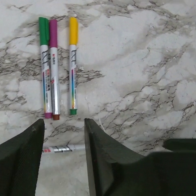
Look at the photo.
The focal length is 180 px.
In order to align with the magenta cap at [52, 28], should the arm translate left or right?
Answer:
Left, that's it.
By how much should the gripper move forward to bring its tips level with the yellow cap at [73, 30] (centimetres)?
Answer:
That'd be 16.0 cm.
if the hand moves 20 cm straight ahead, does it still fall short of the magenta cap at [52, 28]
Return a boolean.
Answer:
false
